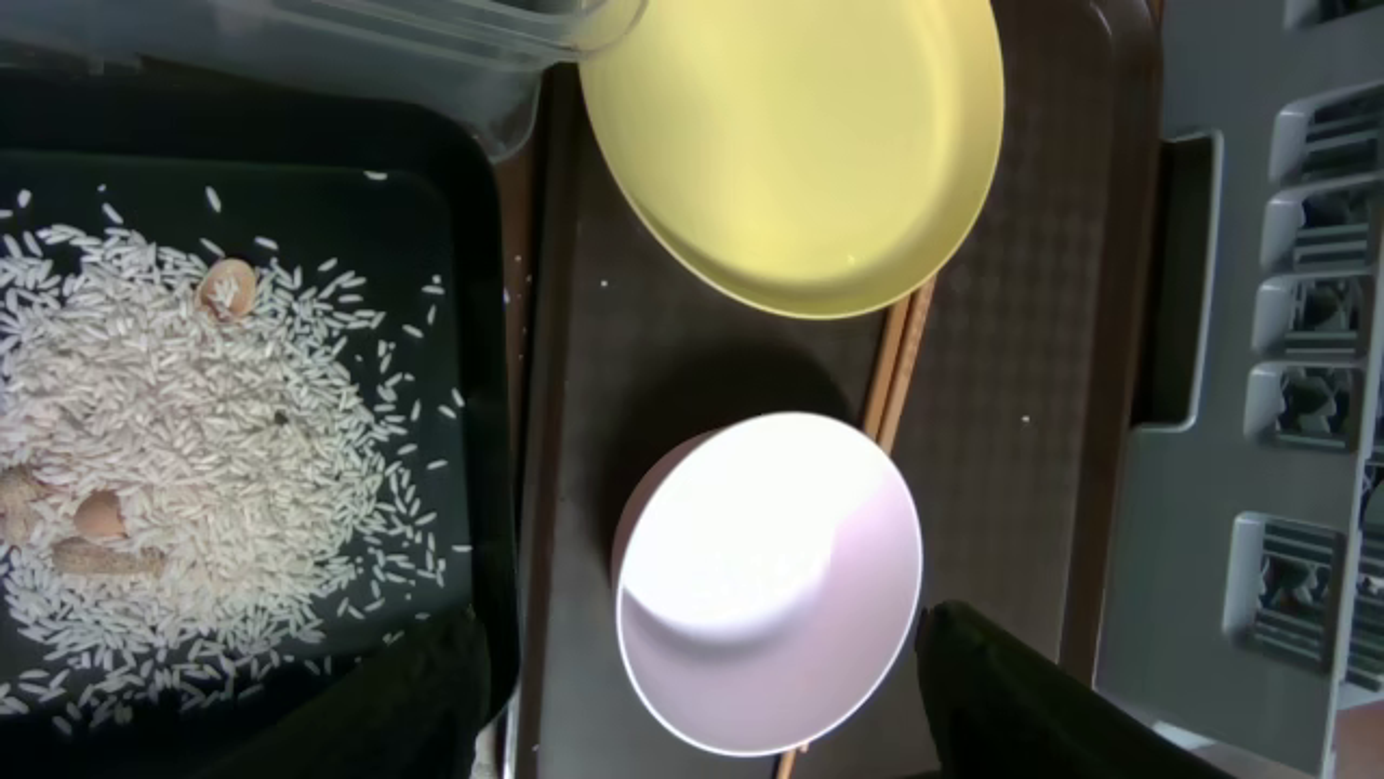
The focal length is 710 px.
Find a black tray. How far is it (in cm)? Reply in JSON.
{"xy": [161, 139], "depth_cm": 19.3}
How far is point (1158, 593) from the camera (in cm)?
35.9
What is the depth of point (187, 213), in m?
0.203
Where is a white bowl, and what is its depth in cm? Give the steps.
Position in the image: (766, 537)
Edges: (618, 591), (920, 578)
Size in pixels = √((920 - 618)² + (591 - 578)²) = 302 px
Real size ≈ 11.3 cm
Depth = focal length · real size / size in pixels = 710 · 11.3 / 302 = 26.6 cm
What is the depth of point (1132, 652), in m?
0.369
